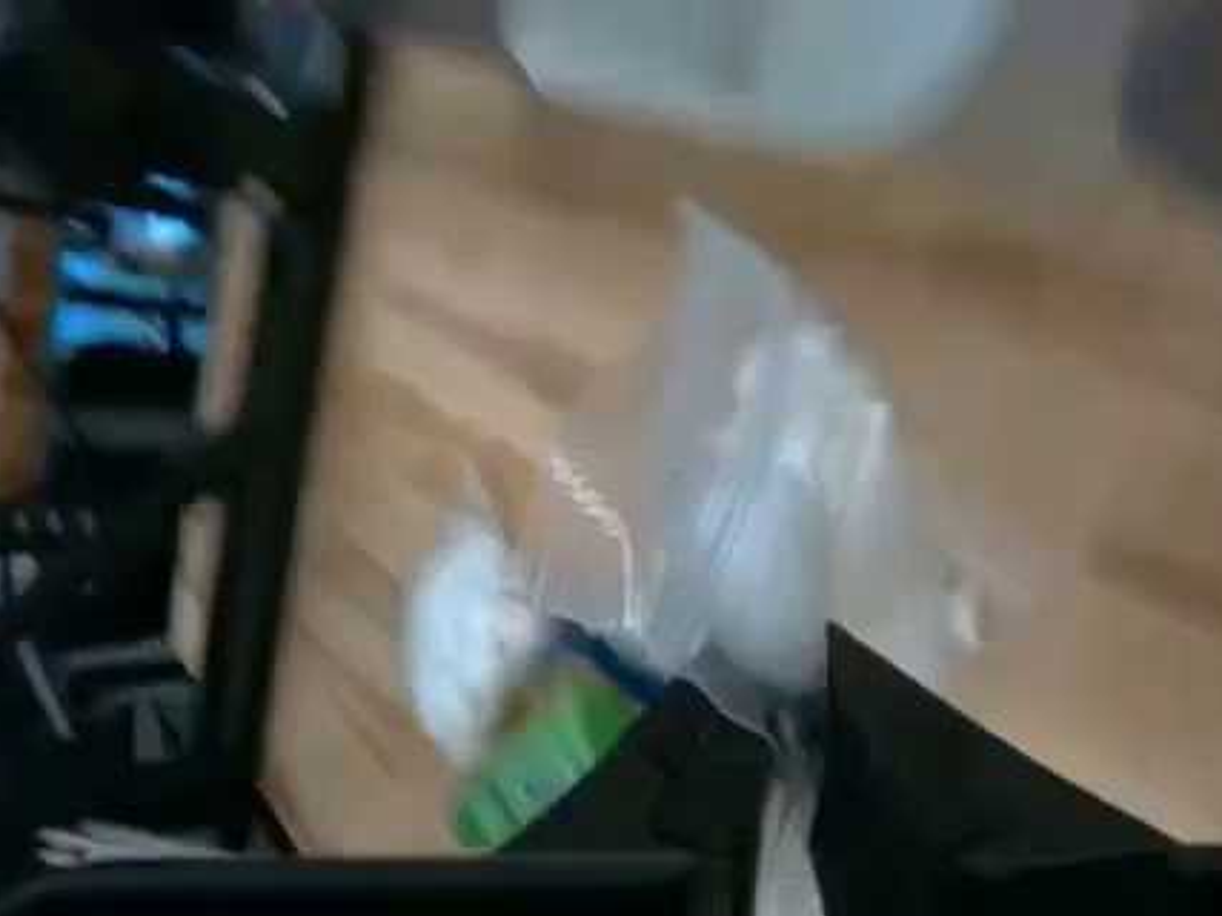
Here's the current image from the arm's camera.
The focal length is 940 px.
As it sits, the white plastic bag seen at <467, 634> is 3 centimetres tall.
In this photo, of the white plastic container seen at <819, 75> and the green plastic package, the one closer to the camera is the white plastic container.
